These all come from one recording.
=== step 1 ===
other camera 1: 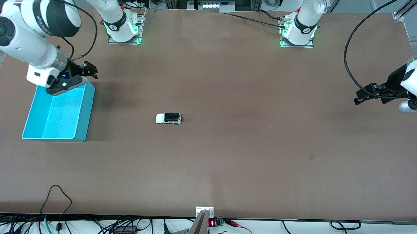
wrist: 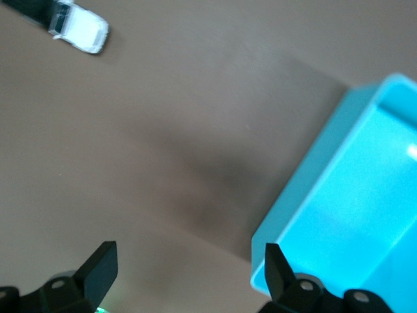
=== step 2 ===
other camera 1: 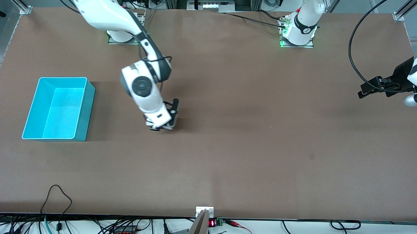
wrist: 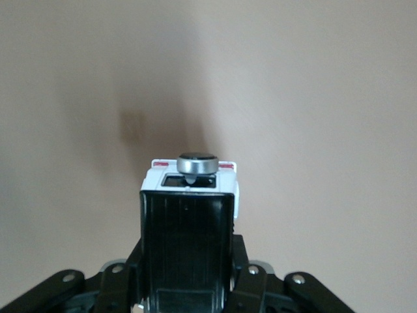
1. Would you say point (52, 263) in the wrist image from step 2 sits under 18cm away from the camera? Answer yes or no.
No
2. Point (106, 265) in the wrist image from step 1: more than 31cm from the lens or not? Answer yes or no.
No
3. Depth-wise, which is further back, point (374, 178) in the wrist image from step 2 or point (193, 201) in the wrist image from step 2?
Of the pair point (374, 178) in the wrist image from step 2 and point (193, 201) in the wrist image from step 2, the one farther out is point (374, 178) in the wrist image from step 2.
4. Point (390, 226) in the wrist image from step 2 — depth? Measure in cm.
Point (390, 226) in the wrist image from step 2 sits 26.5cm from the camera.
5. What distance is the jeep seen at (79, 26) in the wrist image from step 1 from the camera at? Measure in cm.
The camera is separated from the jeep seen at (79, 26) in the wrist image from step 1 by 34.5cm.
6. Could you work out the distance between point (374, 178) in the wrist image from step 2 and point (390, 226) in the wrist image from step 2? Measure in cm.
The 3D distance between point (374, 178) in the wrist image from step 2 and point (390, 226) in the wrist image from step 2 comes to 5.8cm.
